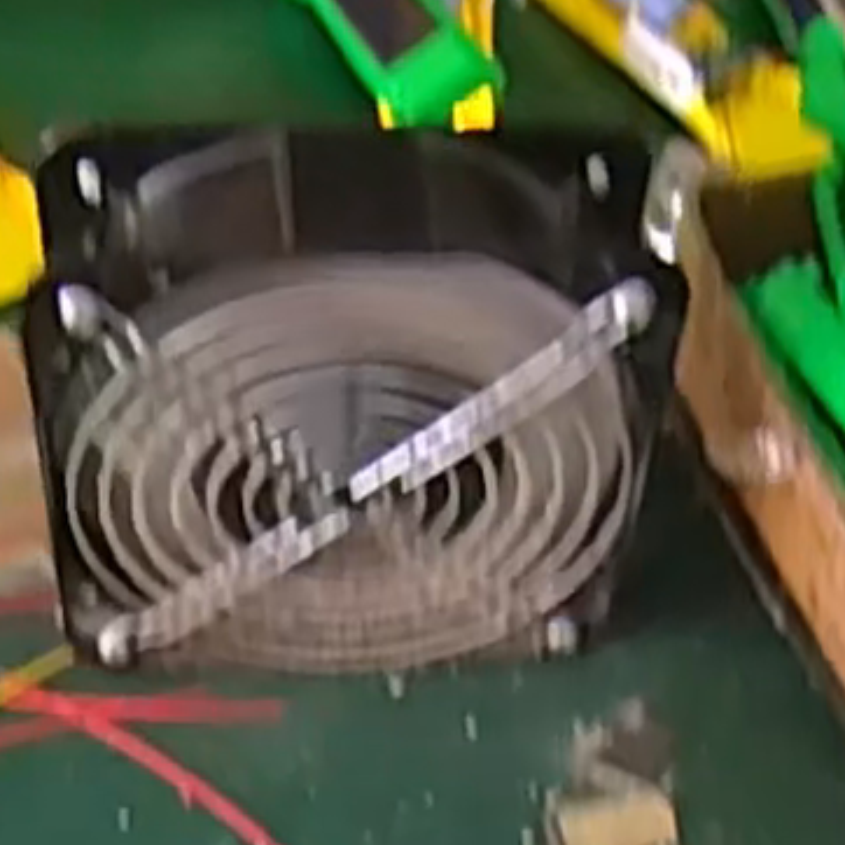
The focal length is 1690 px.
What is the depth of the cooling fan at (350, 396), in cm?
43.5
